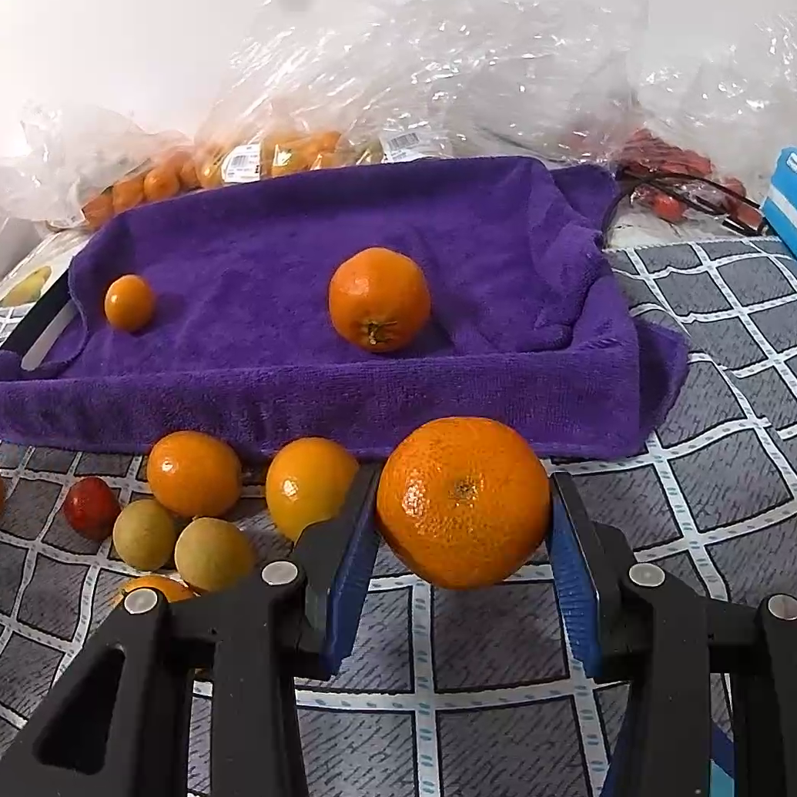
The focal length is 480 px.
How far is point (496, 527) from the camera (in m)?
0.09
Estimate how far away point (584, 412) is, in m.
0.15
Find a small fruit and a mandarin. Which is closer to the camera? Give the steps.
Small fruit: at (129, 302), depth ~ 21.4 cm
Mandarin: at (380, 298), depth ~ 18.1 cm
Compare the depths: 18.1 < 21.4
Answer: mandarin
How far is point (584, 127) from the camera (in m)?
0.30
